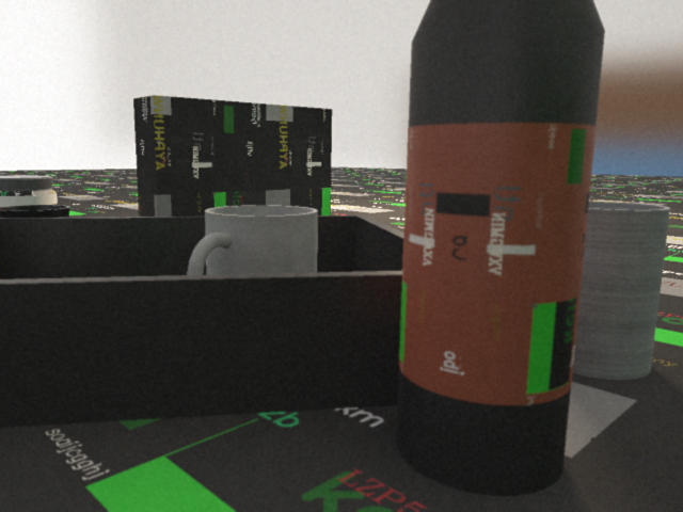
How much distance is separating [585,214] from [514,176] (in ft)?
0.13

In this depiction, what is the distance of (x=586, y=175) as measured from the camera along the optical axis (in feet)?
0.74

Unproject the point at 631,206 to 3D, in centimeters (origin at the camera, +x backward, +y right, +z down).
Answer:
(-40.1, 19.9, -3.4)

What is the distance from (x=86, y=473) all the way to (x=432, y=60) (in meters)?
0.23

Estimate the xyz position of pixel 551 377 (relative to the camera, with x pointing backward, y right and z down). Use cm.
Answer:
(-23.3, 8.4, 4.9)

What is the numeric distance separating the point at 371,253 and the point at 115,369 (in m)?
0.29

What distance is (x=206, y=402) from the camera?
0.972 ft

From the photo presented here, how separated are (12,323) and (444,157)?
0.22m

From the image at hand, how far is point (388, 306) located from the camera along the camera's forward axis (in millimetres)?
307

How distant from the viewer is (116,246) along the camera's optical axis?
550 mm

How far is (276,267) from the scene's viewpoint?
38.6cm

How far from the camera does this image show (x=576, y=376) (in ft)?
1.21

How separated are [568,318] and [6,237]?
511 millimetres

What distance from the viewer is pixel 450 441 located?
238 mm

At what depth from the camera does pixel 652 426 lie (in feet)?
1.00

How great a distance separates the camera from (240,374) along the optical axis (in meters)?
0.30

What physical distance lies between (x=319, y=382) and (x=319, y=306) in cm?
4.3

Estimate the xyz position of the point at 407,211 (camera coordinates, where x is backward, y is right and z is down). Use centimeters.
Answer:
(-25.0, 2.9, -1.9)
